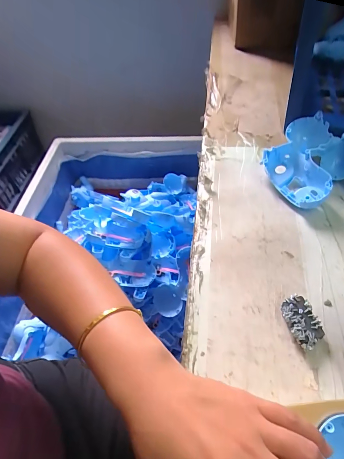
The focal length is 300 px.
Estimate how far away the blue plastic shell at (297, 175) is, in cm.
45.1
